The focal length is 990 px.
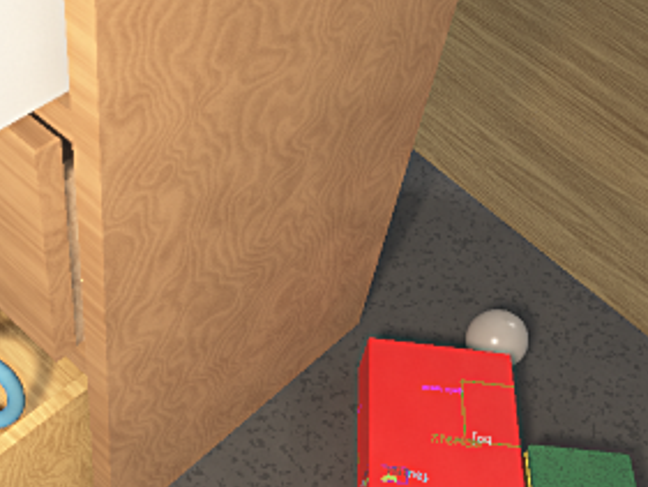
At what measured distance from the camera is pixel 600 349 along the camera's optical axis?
2.329 feet

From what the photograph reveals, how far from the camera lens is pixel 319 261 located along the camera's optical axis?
562 millimetres

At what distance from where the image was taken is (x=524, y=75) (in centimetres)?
198.5

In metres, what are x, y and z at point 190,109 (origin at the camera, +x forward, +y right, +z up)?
(0.364, -0.049, 0.049)

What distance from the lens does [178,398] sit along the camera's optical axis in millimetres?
518

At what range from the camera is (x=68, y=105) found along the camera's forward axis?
13.22 inches

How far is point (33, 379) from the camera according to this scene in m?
0.601

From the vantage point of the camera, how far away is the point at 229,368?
55.1 centimetres

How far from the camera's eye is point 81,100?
1.063 ft

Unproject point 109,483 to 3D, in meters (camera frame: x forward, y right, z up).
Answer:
(0.516, -0.114, -0.128)

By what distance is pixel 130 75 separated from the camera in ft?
1.061

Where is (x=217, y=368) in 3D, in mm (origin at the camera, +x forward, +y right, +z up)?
(537, -58, -68)
